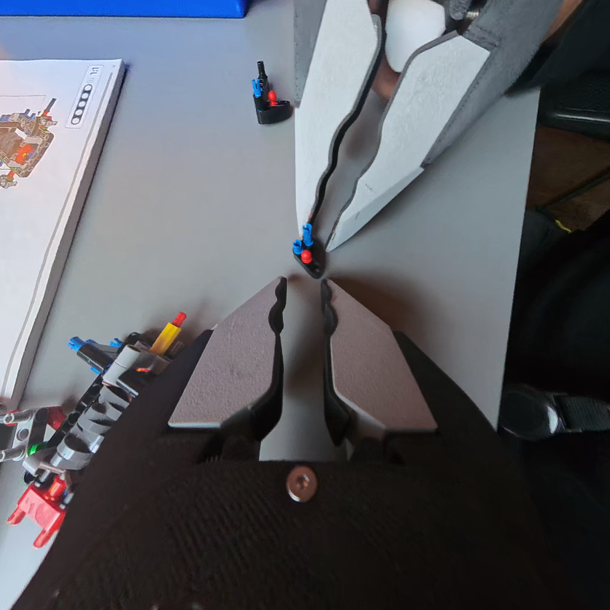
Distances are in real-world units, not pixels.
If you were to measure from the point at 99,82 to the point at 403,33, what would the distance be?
231mm

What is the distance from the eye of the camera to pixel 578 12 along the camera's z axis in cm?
14.0

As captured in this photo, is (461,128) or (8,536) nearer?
(461,128)

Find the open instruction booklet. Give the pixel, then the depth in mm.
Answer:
[49, 198], 177 mm

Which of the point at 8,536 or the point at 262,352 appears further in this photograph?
the point at 8,536

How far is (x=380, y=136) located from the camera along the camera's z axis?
0.12 metres

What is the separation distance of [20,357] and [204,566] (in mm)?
185

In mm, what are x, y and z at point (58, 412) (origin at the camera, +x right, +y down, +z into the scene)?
(-135, 59, 140)

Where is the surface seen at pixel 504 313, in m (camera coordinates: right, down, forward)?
(0.112, 0.005, 0.144)

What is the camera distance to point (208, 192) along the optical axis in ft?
0.58

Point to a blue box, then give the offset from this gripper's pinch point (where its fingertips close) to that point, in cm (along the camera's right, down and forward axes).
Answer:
[132, 6], offset (-14.5, -23.6, 6.4)

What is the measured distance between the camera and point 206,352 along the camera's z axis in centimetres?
8.5

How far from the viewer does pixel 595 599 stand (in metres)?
0.12

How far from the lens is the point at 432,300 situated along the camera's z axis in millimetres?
148

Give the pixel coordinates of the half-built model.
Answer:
(99, 396)

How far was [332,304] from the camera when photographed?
10.8 cm

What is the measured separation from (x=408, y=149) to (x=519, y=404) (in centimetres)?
14.9

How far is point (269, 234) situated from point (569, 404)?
18.7 centimetres

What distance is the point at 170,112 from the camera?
0.641ft

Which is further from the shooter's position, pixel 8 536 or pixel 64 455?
pixel 8 536
